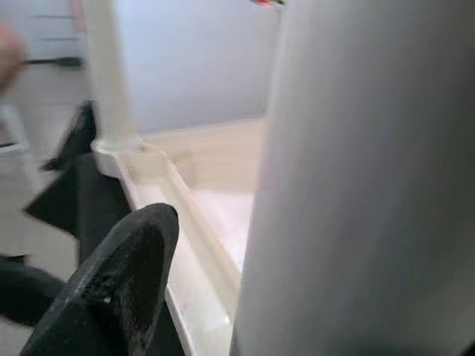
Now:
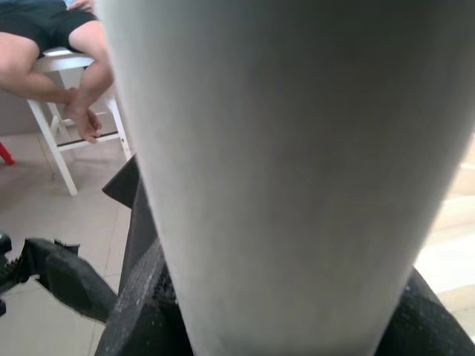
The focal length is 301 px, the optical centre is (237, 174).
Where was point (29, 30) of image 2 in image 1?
out of view
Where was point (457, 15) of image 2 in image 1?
out of view
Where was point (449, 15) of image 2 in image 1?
out of view
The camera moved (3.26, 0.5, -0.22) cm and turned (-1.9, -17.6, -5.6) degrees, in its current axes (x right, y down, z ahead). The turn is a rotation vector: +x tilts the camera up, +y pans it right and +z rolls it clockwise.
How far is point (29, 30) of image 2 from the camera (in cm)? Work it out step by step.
Match in image 1: out of view, so can't triangulate
Depth by eye: about 92.9 cm
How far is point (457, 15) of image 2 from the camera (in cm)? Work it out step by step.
Match in image 1: out of view, so can't triangulate
Depth by eye: about 3.8 cm
